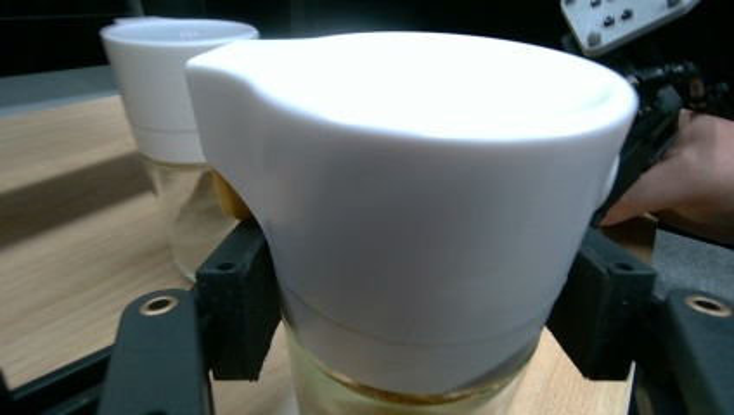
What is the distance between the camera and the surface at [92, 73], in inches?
44.7 in
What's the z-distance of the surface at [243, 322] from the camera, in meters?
0.071 m
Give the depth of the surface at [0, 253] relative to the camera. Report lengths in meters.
0.198 m
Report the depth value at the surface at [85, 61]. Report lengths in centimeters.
108.4 cm
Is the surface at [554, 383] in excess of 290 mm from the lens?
no
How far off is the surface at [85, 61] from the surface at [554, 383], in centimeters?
138.5 cm
